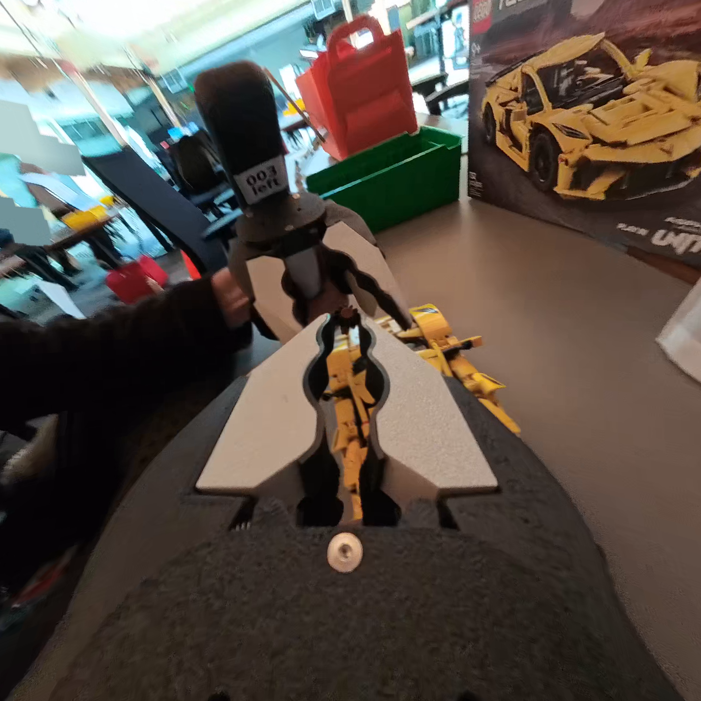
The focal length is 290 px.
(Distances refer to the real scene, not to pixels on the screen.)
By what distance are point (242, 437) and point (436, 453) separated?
48 mm

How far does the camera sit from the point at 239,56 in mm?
4632

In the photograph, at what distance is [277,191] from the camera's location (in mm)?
238

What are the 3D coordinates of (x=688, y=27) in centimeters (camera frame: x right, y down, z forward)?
(26.0, -24.8, 22.6)

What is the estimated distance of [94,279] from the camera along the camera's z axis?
3.65 m

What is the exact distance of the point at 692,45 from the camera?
0.746 feet

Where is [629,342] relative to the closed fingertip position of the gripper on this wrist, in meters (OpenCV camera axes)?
(0.243, 0.008, 0.103)

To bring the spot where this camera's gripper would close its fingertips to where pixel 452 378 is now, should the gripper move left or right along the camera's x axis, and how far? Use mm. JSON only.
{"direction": "right", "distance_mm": 34}

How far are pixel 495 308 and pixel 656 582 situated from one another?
24.7 cm

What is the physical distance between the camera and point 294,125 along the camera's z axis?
258.4 centimetres

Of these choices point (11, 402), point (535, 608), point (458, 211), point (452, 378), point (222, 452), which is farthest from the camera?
point (458, 211)

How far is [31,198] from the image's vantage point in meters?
3.63

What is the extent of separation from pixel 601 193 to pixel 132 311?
1.825 ft

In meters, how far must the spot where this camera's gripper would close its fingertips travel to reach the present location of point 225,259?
1.27

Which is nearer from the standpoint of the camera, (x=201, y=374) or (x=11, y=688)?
(x=11, y=688)

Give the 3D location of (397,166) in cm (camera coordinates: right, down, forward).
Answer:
(7.9, -31.0, 49.6)

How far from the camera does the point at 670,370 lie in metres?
0.23

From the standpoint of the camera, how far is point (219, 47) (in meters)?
4.73

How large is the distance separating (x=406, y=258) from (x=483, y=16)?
1.015 feet

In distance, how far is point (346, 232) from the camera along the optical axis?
21.4 cm

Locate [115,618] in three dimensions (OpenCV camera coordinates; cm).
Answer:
(-3.4, 3.9, 4.3)

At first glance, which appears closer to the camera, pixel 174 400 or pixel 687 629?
pixel 687 629

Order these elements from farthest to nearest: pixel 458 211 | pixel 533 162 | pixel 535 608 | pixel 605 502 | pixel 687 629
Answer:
pixel 458 211
pixel 533 162
pixel 605 502
pixel 687 629
pixel 535 608

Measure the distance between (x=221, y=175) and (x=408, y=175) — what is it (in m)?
3.81

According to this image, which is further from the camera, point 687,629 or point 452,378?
point 687,629

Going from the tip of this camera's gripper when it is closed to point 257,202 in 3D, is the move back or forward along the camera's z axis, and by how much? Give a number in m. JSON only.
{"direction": "forward", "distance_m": 0.086}

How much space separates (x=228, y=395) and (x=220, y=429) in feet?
0.04
